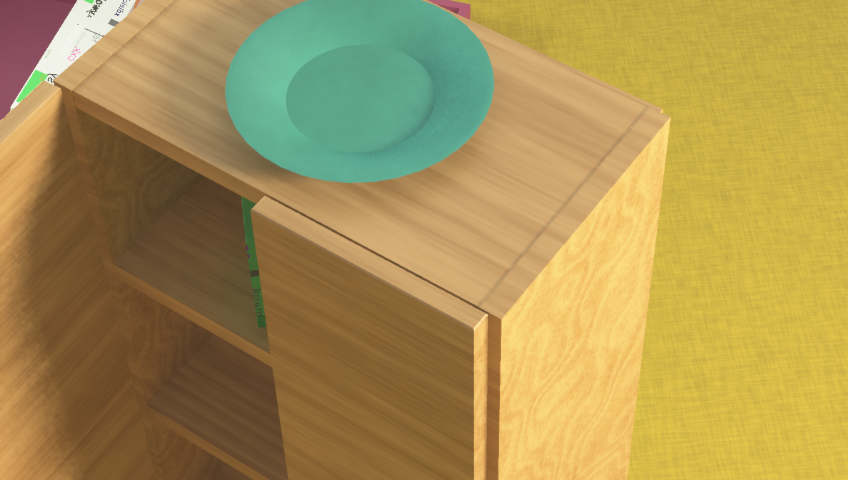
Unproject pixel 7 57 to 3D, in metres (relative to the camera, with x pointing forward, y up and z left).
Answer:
(2.140, 0.213, 0.487)

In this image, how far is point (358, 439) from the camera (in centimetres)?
117.9

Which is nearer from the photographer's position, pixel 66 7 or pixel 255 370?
pixel 255 370

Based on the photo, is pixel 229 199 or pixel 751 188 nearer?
pixel 229 199

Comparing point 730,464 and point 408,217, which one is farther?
point 730,464

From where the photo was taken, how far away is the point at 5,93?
2102 millimetres

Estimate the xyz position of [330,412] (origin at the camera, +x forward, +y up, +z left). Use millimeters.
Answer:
(1177, -111, 60)

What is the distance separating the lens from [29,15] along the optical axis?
218.5 cm

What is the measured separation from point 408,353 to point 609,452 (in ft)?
1.040

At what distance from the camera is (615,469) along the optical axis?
1.371 metres

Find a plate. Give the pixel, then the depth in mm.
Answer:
(359,88), 1120 mm

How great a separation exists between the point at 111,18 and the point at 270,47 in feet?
2.767

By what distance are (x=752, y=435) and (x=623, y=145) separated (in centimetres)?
76.4

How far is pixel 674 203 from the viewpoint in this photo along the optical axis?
1979 millimetres

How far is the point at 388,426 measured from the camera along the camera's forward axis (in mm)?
1142

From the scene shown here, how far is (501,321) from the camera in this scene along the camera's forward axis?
1010 millimetres

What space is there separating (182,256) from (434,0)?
0.822 m

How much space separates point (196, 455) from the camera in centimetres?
150.1
